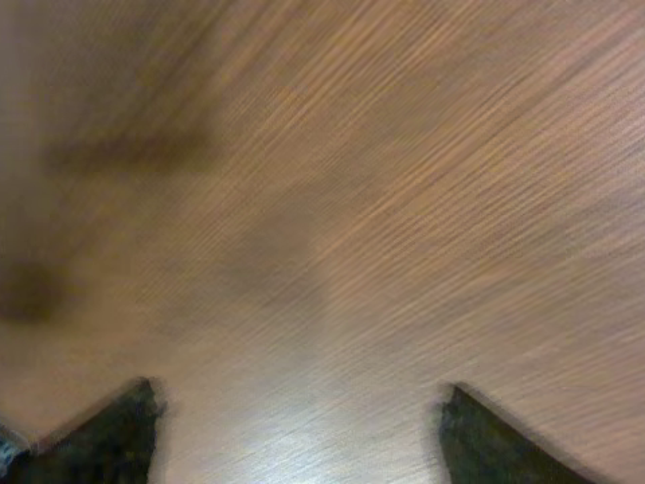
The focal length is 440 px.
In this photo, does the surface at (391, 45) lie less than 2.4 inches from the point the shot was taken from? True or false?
False.

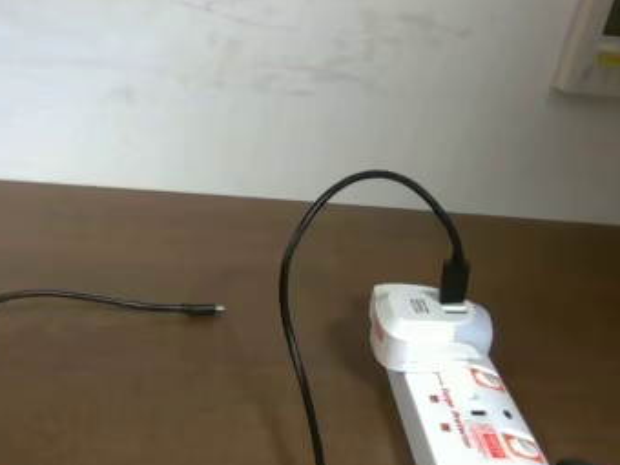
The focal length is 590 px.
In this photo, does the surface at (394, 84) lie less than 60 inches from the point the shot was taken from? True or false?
True.

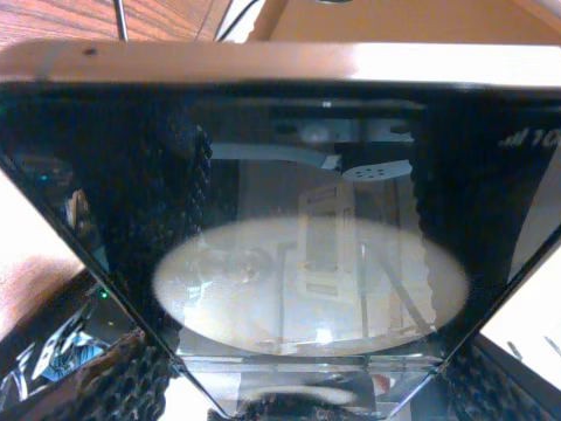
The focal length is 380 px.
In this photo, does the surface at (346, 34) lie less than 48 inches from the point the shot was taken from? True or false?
True.

